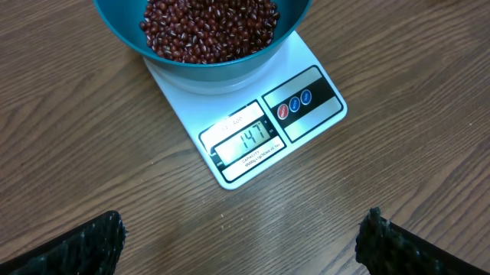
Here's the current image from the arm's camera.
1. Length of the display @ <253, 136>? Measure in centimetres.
5 cm
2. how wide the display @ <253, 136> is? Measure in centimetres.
2 cm
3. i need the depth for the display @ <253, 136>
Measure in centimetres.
24 cm
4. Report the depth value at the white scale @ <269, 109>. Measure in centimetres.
25 cm
